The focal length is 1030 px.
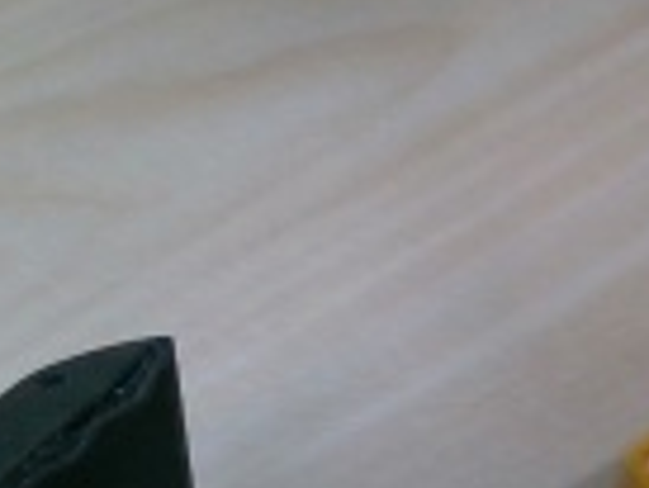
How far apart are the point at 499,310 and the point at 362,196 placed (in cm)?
2.7

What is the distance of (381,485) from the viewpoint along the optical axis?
0.405 feet

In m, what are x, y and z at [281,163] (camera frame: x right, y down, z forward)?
(-0.005, -0.011, 0.153)

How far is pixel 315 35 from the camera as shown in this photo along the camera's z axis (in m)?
0.167

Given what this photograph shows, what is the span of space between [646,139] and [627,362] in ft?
0.122

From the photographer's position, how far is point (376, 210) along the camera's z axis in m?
0.146

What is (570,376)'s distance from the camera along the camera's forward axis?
12.7 centimetres

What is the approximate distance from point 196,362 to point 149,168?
3.3 cm

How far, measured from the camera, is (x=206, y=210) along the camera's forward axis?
0.151m

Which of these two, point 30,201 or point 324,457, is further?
point 30,201

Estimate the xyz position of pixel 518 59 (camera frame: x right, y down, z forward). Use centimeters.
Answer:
(3.0, -2.8, 15.8)

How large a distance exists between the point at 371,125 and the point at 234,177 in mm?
21

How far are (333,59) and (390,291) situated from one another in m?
0.043

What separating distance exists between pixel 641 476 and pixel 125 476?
49mm

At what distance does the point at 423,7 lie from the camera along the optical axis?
16.7 centimetres

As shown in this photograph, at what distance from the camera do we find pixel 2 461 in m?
0.075

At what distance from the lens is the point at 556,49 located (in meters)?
0.158

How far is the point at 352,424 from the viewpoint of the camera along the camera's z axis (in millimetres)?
129

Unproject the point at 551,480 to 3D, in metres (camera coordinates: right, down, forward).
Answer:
(0.027, 0.028, 0.120)
